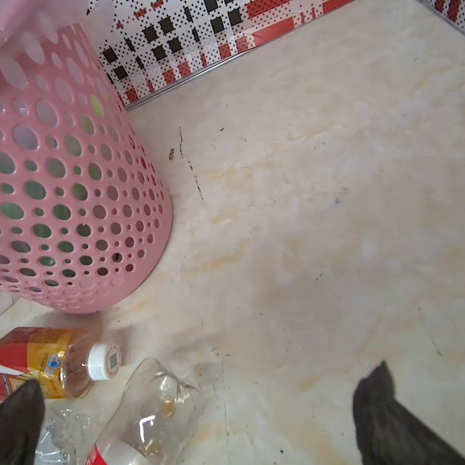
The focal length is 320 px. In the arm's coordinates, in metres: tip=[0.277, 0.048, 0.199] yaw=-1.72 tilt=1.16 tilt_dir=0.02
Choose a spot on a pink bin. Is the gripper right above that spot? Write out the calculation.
Pink bin: at (52, 177)
Where the gripper would land: (289, 455)
Offset right in the image ≈ -0.114 m
Offset up in the image ≈ 0.143 m
Image right, in the arm's axes = (cos(yaw), sin(yaw)) = (cos(-1.72), sin(-1.72)) = (-0.149, -0.989)
Image up, in the arm's axes = (-sin(yaw), cos(yaw)) = (0.989, -0.149)
Move = offset right × image right + offset up × image up = -0.114 × (-0.149, -0.989) + 0.143 × (0.989, -0.149) = (0.158, 0.091) m
Goal = tip + move = (0.277, 0.048) + (0.158, 0.091) = (0.435, 0.139) m
Length of the move = √(0.158² + 0.091²) = 0.182 m
Lined up (within 0.02 m)? 0.182 ≥ 0.02, so no
